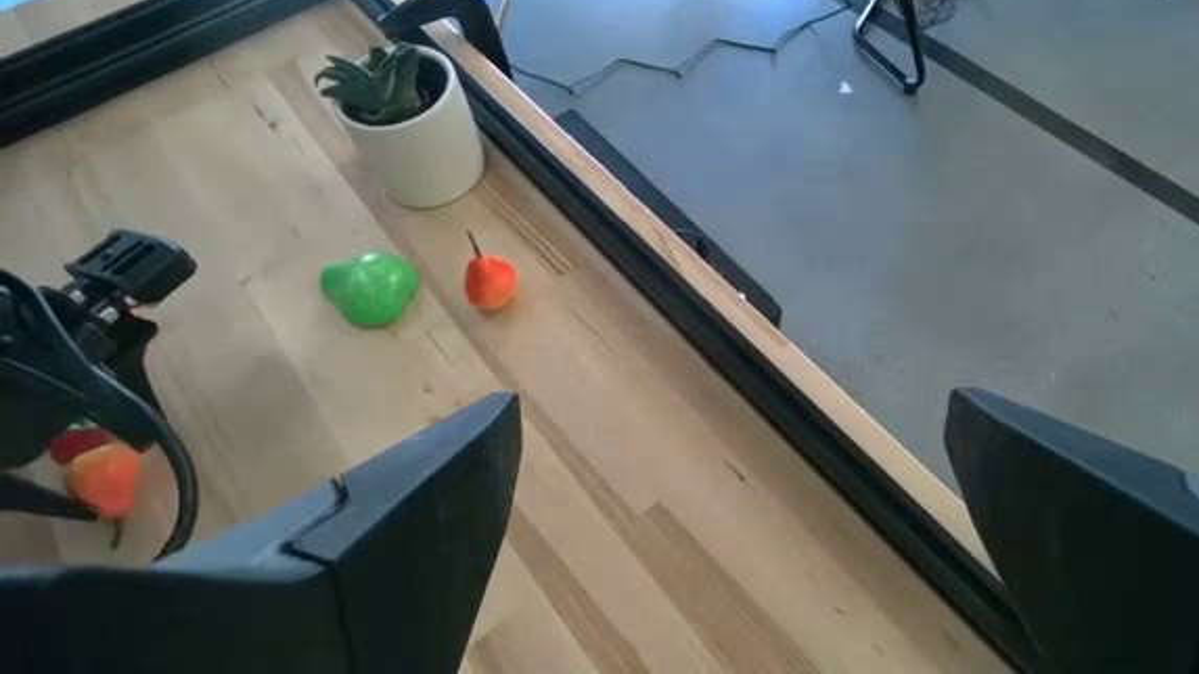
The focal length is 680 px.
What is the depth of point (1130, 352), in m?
1.321
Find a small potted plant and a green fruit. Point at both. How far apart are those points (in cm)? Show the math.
Small potted plant: at (402, 109), depth ≈ 41.1 cm
Green fruit: at (369, 285), depth ≈ 39.9 cm
Difference in the image plane ≈ 10.8 cm
Depth difference = 41.1 − 39.9 = 1.2 cm
Distance = √(difference in the image plane² + depth difference²) = √(10.8² + 1.2²) = 10.9 cm
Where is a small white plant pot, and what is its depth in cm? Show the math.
Location: (421, 153)
Opposite edges: (360, 160), (467, 107)
Size in pixels = √((467 − 360)² + (160 − 107)²) = 119 px
Physical size ≈ 7.5 cm
Distance from the camera = focal length × physical size ÷ size in pixels = 680 × 7.5 ÷ 119 = 42.9 cm
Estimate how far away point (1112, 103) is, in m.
1.679
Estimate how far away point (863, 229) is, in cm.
150.4
